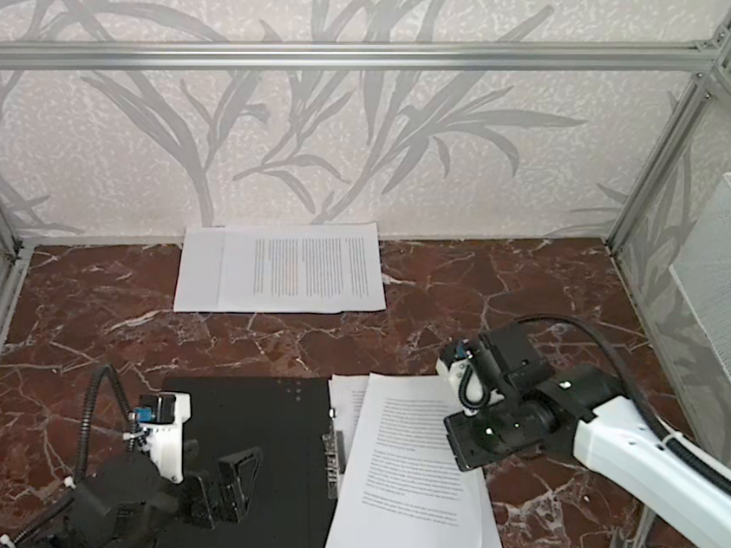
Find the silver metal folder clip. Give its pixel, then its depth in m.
(331, 441), 0.960 m
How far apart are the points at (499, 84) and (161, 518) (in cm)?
83.4
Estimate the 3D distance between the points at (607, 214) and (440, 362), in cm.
65.5
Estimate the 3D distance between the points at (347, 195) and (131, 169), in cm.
40.1
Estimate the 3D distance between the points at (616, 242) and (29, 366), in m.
1.120
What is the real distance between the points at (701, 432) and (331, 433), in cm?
61.4
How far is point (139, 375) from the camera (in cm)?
104.9
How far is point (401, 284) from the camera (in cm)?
117.6
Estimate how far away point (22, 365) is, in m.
1.057
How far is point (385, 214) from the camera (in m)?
1.242
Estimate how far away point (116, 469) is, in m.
0.570
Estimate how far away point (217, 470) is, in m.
0.661
